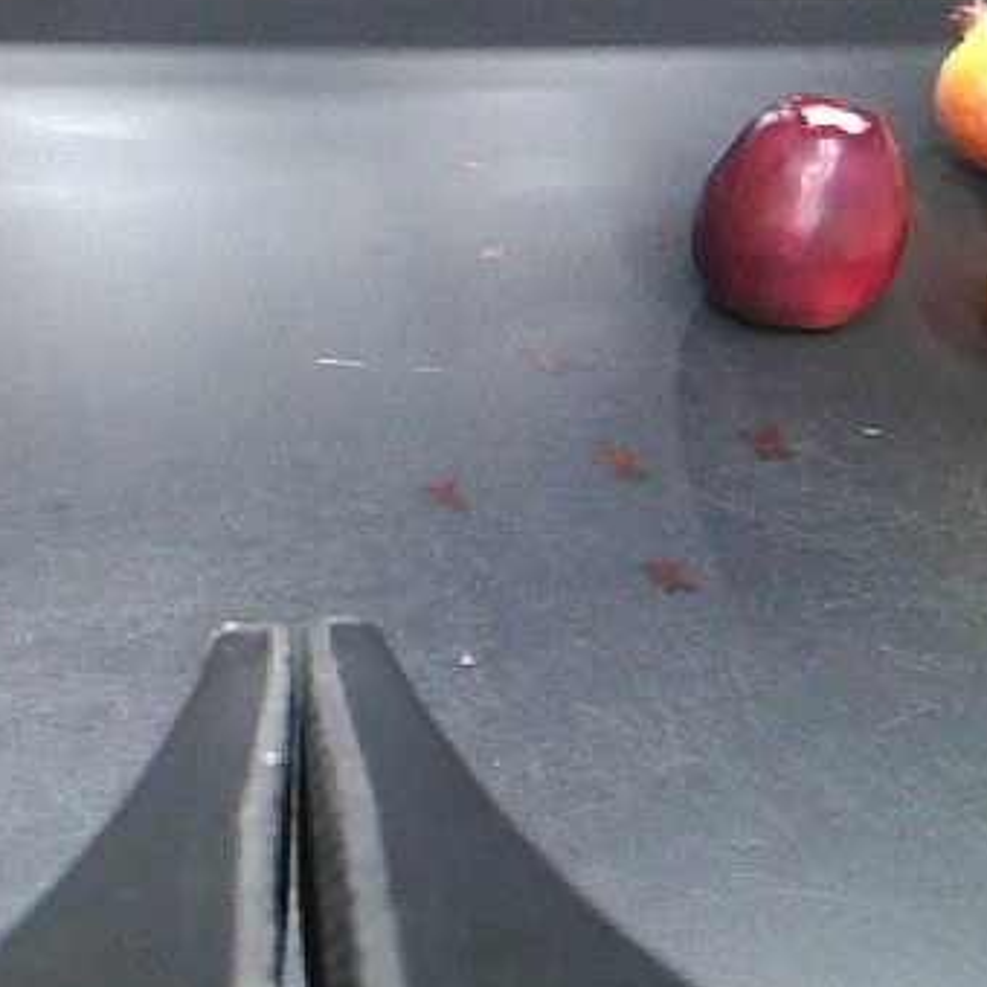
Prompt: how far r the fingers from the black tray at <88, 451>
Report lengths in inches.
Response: 15 inches.

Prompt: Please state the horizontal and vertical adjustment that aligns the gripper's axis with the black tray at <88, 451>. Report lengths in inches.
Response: 3 inches to the left, then 5 inches down.

